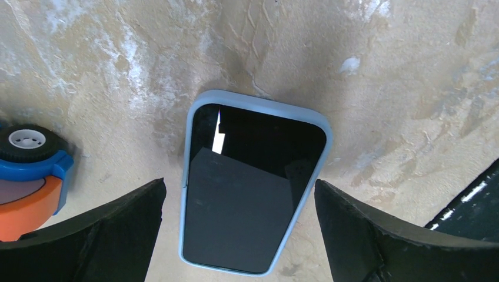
[request] Check the distance from my fingertips to the toy car.
[reply] 109 millimeters
